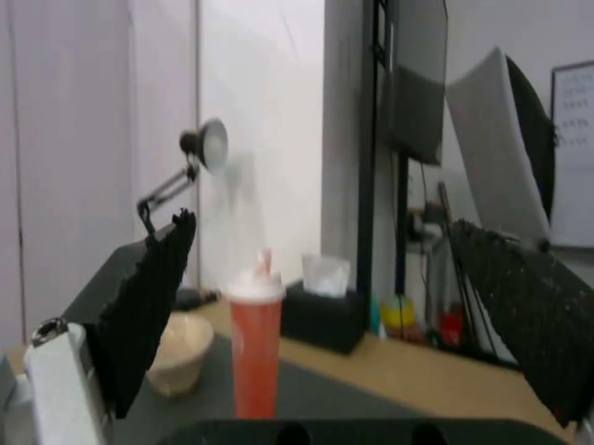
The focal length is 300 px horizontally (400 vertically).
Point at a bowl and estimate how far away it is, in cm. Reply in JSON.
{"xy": [189, 334], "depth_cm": 66.7}
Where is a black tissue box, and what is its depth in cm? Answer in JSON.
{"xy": [325, 322], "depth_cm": 71.6}
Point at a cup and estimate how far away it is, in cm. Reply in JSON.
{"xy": [257, 295], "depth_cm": 41.0}
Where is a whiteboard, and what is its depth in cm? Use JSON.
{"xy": [572, 109], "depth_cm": 197.8}
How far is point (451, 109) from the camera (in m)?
1.701
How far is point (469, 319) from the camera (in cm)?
231.6
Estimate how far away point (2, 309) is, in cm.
96.8
